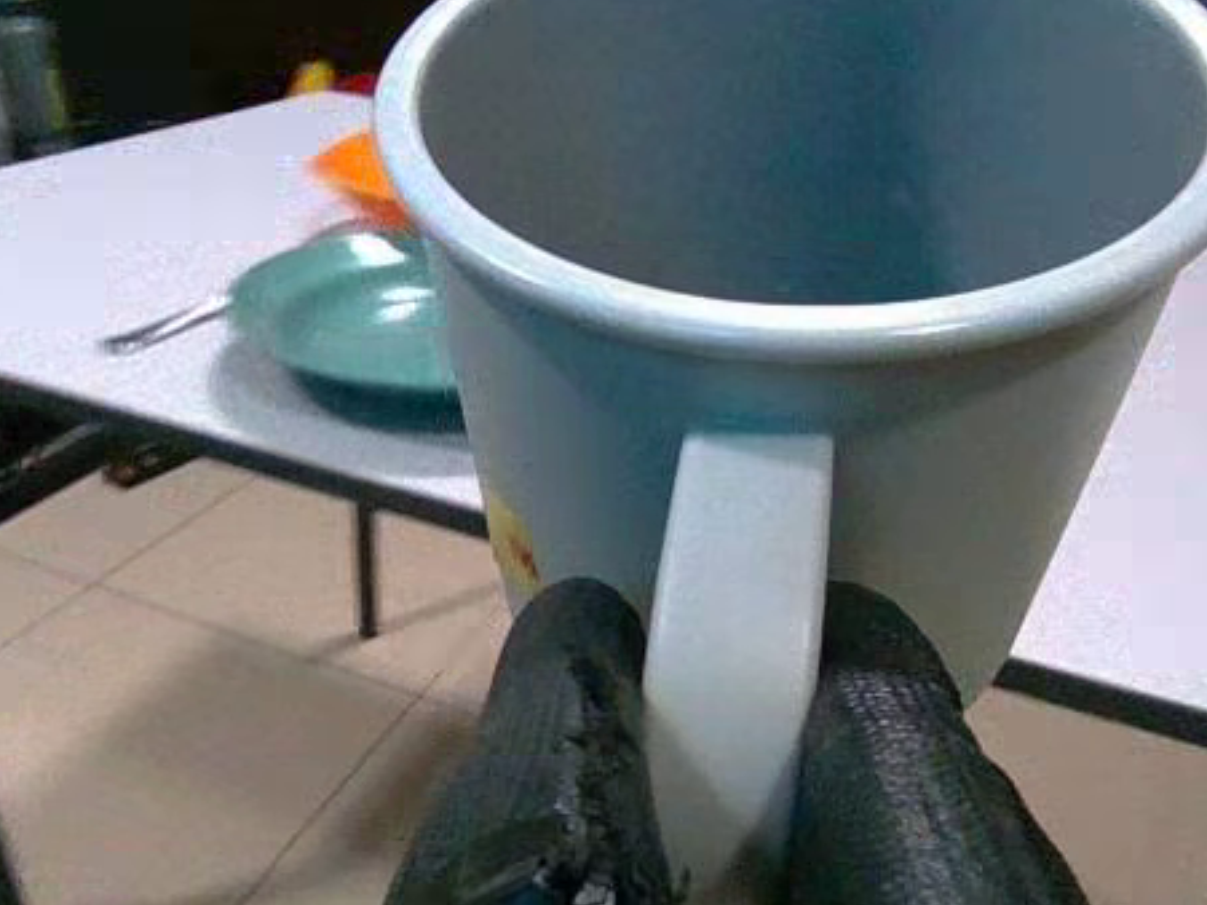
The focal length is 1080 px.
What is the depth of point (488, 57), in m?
0.115
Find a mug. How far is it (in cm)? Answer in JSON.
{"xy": [812, 204], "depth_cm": 14.8}
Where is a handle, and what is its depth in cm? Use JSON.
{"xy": [739, 587], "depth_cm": 7.5}
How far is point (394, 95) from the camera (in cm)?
9.9
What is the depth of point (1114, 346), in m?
0.087
